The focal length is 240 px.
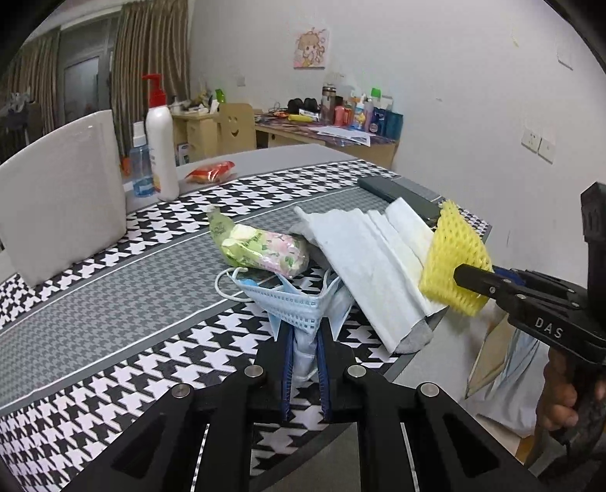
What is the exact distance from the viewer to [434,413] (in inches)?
1.96

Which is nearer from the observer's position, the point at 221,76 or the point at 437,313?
the point at 437,313

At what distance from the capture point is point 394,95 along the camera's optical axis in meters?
1.000

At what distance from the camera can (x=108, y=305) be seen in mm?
161

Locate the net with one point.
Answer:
[453,261]

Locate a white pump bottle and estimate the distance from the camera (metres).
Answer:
(160, 148), 0.270 metres

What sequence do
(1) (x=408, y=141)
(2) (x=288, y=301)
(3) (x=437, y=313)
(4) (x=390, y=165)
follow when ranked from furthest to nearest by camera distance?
(4) (x=390, y=165), (1) (x=408, y=141), (3) (x=437, y=313), (2) (x=288, y=301)

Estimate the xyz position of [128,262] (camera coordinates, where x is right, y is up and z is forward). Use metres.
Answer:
(-0.189, -0.015, 0.208)

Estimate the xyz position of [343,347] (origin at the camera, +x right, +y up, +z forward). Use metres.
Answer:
(0.017, -0.042, 0.091)

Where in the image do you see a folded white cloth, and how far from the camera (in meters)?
[364,265], 0.161 meters

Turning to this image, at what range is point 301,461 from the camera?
0.093m

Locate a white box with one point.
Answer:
[62, 195]

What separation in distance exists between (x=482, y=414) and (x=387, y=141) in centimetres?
108.7

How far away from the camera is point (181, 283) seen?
195 millimetres

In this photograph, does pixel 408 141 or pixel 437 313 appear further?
pixel 408 141

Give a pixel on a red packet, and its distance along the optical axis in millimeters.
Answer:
(211,172), 369 millimeters

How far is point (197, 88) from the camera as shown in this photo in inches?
100.22

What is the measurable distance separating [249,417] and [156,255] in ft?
0.724

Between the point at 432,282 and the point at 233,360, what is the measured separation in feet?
0.513

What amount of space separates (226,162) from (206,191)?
7.0 centimetres

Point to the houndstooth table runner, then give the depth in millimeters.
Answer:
(108,331), 141 millimeters

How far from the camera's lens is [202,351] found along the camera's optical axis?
0.481ft

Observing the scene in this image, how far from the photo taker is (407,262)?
172mm
